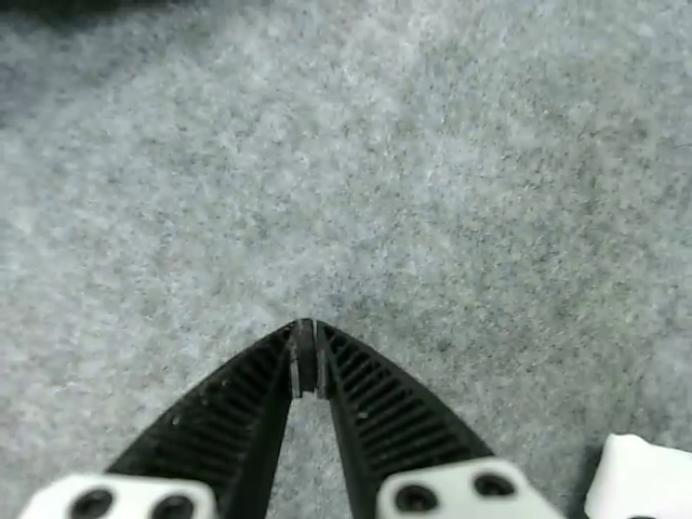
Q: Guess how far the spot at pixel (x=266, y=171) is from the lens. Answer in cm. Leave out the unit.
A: 13.9
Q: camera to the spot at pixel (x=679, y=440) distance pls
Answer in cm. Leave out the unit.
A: 15.6
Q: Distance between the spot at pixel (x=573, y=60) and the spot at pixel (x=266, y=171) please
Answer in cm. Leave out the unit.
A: 9.5
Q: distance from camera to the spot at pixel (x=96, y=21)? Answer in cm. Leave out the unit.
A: 13.1
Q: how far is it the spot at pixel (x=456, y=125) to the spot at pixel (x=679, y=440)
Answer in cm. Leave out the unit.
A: 12.2
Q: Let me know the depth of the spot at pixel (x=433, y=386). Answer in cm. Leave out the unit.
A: 14.7
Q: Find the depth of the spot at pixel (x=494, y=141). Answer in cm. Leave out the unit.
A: 14.4
